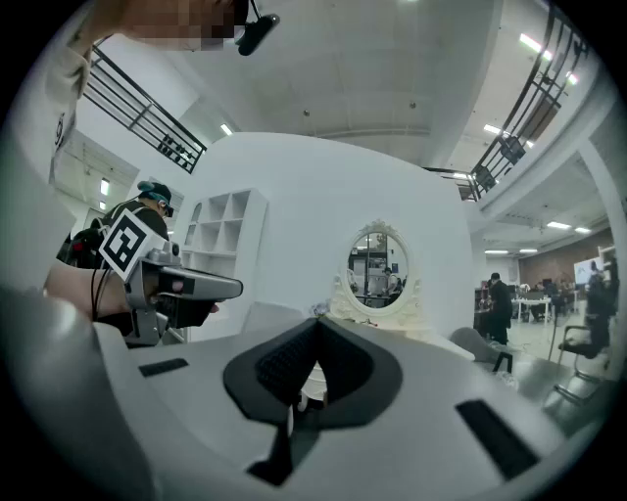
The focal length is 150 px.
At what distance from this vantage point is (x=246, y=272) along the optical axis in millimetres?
1262

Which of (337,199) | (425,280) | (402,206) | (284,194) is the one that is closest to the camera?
(425,280)

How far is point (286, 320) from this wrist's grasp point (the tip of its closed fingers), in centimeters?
116.1

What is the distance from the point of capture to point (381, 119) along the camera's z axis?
3.540 meters

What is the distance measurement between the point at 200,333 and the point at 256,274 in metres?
0.701

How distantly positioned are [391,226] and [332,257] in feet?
1.720

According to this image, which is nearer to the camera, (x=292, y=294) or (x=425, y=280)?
(x=425, y=280)

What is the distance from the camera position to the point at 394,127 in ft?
11.912

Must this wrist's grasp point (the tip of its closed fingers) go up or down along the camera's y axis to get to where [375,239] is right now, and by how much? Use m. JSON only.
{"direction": "up", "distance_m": 0.108}

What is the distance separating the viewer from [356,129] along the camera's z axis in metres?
4.050

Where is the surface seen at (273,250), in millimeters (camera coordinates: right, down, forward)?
(-404, 36, 1383)

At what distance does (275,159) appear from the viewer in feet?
5.768

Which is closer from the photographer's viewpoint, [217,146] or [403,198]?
[403,198]

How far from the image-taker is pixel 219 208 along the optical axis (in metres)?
1.644

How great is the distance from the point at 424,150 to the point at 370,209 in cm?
516.0

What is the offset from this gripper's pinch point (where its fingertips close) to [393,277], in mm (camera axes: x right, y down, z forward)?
(587, 183, 925)

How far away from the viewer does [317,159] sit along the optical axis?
153.8 cm

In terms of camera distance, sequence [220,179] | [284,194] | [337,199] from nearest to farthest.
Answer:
[337,199] < [284,194] < [220,179]

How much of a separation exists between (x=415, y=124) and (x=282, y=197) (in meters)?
5.040

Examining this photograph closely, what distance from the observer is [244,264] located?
1.237m

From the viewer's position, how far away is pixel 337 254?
1.188 meters

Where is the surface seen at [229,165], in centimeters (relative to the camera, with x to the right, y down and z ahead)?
(-142.5, -132.6, 206.9)

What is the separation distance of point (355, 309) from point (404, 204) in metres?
0.938

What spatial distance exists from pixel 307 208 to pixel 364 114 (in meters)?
4.530

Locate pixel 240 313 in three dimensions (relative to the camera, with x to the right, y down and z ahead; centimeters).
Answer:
(-66.4, 59.3, 115.5)

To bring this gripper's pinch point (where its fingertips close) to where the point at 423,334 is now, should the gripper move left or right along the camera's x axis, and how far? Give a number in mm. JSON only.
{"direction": "right", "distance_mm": 683}

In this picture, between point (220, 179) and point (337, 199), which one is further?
point (220, 179)
